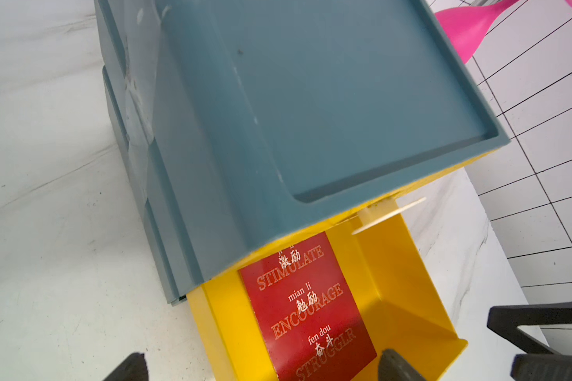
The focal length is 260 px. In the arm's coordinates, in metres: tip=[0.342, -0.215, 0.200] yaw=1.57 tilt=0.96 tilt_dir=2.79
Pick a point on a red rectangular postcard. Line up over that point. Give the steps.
Red rectangular postcard: at (320, 348)
Going straight down, the gripper lands at: (172, 344)
Offset right in the image ≈ 0.109 m
Offset up in the image ≈ -0.003 m
Image right, in the arm's axes = (cos(yaw), sin(yaw)) = (cos(1.57), sin(1.57)) = (0.001, 1.000)
Image up, in the arm's axes = (-sin(yaw), cos(yaw)) = (-1.000, 0.001)
Move = offset right × image right + offset up × image up = 0.109 × (0.001, 1.000) + (-0.003) × (-1.000, 0.001) = (0.003, 0.109) m
Target = tip + move = (0.342, -0.215) + (0.003, 0.109) = (0.345, -0.106) m
Distance to move = √(0.003² + 0.109²) = 0.109 m
Lined up before moving (within 0.02 m)? 0.109 ≥ 0.02, so no
